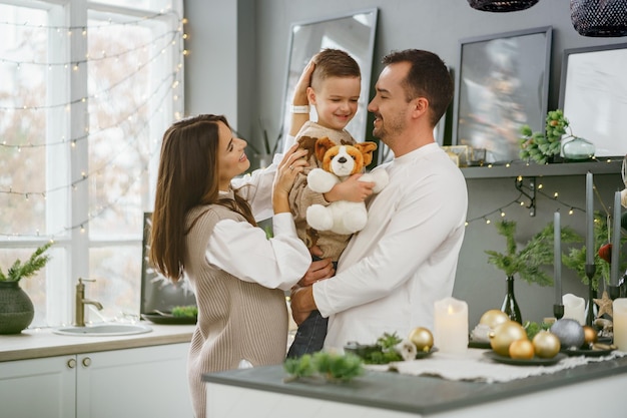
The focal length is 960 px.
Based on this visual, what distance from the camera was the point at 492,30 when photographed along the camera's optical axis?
14.7ft

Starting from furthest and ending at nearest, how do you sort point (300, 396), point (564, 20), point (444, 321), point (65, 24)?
1. point (65, 24)
2. point (564, 20)
3. point (444, 321)
4. point (300, 396)

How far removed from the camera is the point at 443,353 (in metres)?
2.28

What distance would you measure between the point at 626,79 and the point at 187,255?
2175mm

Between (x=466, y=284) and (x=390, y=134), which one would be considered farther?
(x=466, y=284)

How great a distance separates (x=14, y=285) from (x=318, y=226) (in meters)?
2.03

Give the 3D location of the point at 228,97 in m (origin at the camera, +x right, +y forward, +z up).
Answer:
(-0.48, 5.46, 0.63)

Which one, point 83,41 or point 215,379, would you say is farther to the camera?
point 83,41

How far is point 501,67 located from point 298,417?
2888mm

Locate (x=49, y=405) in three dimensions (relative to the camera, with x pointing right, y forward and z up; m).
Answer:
(-1.09, 3.97, -0.81)

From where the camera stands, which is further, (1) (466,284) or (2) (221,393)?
(1) (466,284)

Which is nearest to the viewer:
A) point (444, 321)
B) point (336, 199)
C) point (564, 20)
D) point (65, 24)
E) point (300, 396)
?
point (300, 396)

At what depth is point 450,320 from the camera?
7.45ft

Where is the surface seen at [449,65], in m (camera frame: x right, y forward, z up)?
(0.65, 4.63, 0.69)

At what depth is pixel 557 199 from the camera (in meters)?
4.25

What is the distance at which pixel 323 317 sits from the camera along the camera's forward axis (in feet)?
9.30

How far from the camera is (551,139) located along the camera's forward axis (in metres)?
4.05

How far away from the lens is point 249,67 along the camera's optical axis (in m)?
5.55

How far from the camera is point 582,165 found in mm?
3951

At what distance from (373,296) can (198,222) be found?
0.52 meters

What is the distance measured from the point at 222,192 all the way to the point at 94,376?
5.36 feet

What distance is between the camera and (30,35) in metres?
4.93

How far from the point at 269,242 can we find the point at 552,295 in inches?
78.4
